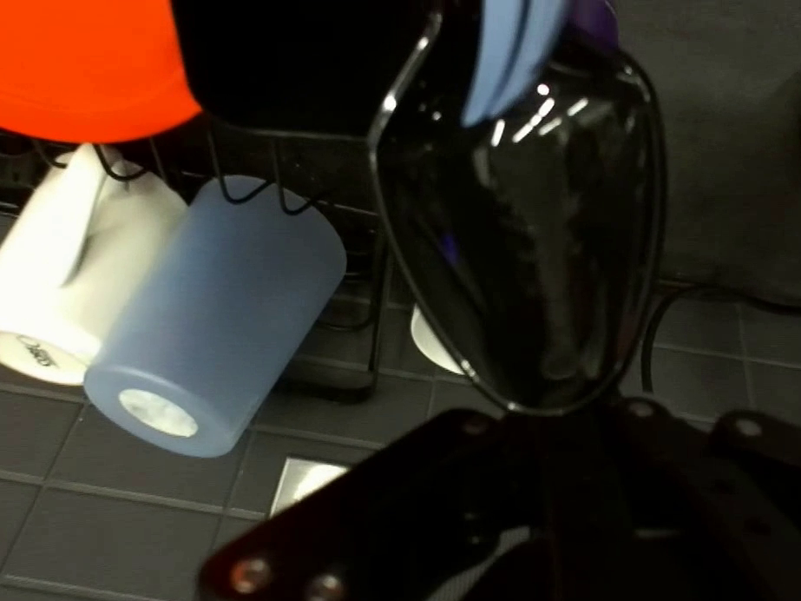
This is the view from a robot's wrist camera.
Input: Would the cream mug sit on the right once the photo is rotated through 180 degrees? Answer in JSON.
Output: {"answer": "yes"}
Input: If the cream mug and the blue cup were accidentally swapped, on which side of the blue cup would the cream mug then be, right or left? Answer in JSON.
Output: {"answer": "right"}
